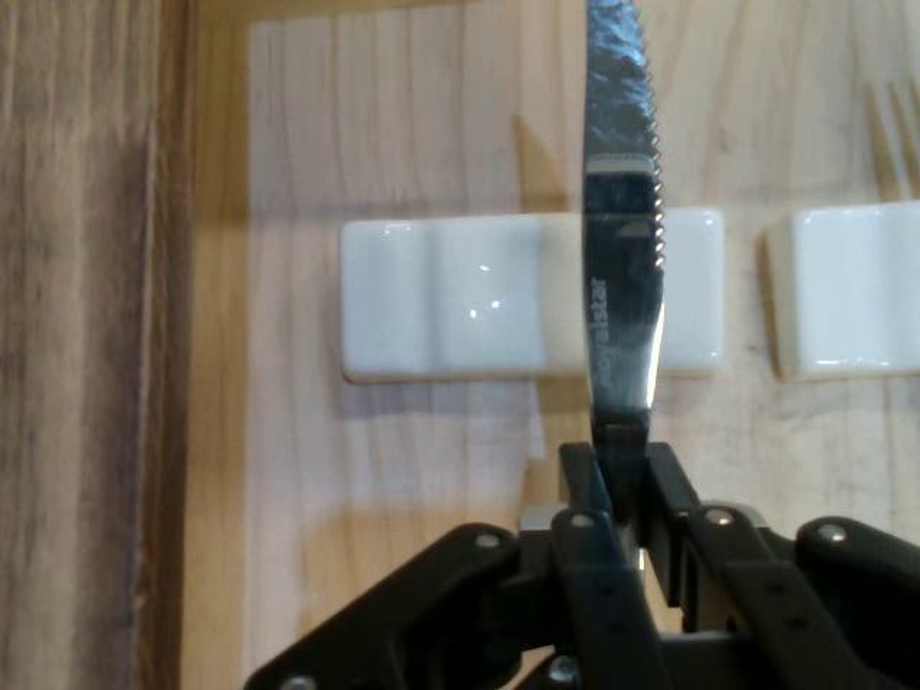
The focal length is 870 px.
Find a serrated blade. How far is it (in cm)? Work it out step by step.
Position in the image: (621, 230)
Edge pixels: (582, 229), (659, 228)
Apparent span = √((659 - 582)² + (229 - 228)²) = 77 px
Actual span ≈ 1.5 cm
Depth = focal length × actual span / apparent span = 870 × 1.5 / 77 = 16.9 cm
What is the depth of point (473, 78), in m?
0.266
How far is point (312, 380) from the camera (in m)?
0.259
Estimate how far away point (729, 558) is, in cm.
12.4
